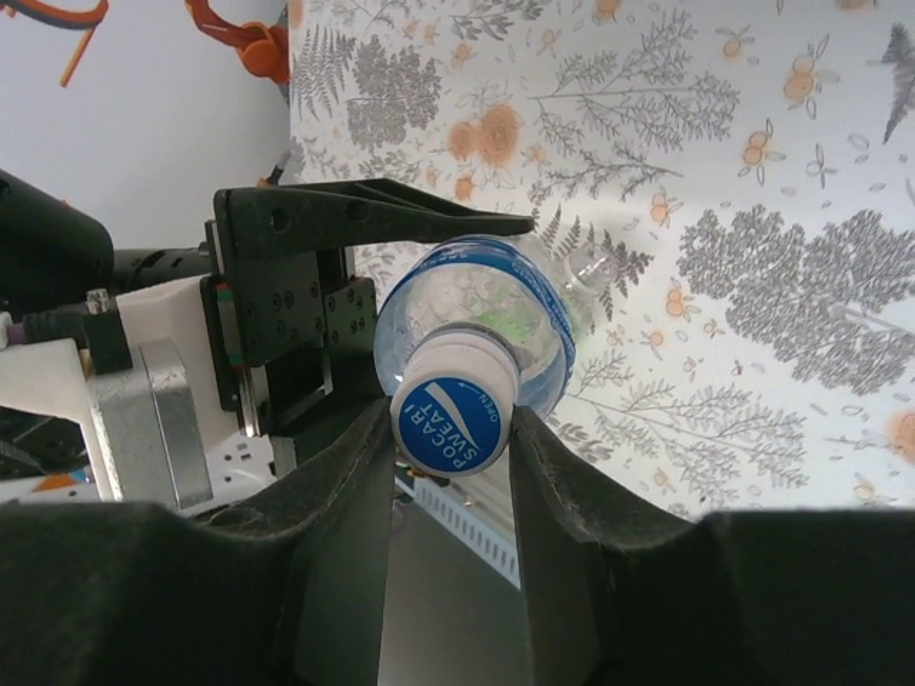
Tell me how wide the white bottle cap seen at x=455, y=399 is. Tell me briefly. Answer: Something like 27 millimeters.
How long is the white bottle cap seen at x=455, y=399, as best you can tell? Tell me briefly. Answer: Somewhere around 38 millimeters.
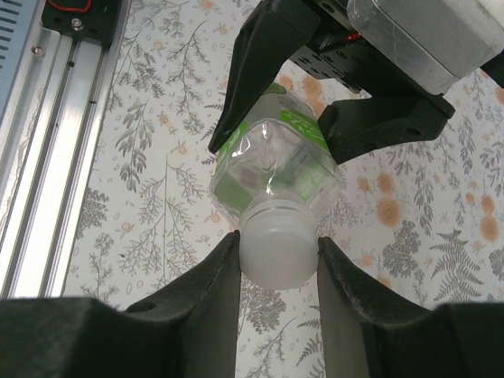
Tell me how wide the bottle seen at x=275, y=185 is. Tell me briefly. Answer: Something like 64 millimeters.
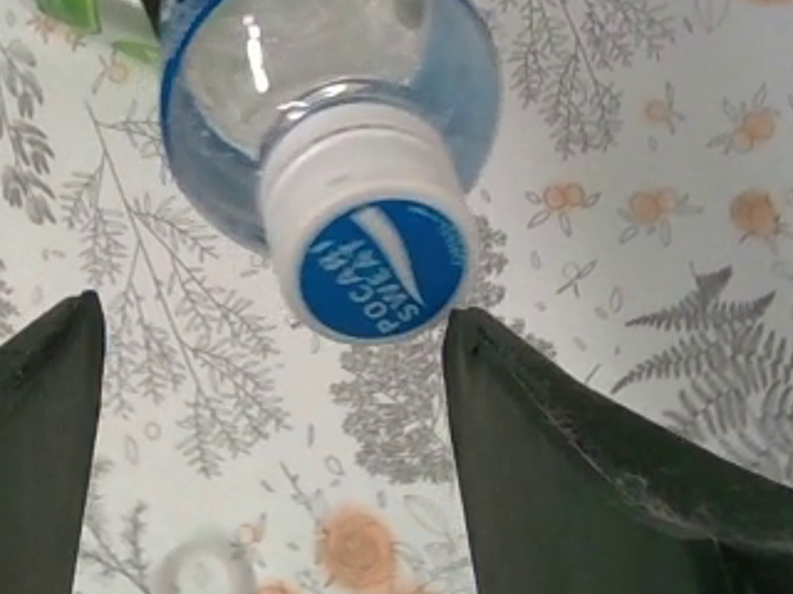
Tell me how wide the white cap seen at x=370, y=231 is. Tell me briefly. Answer: Something like 28 millimeters.
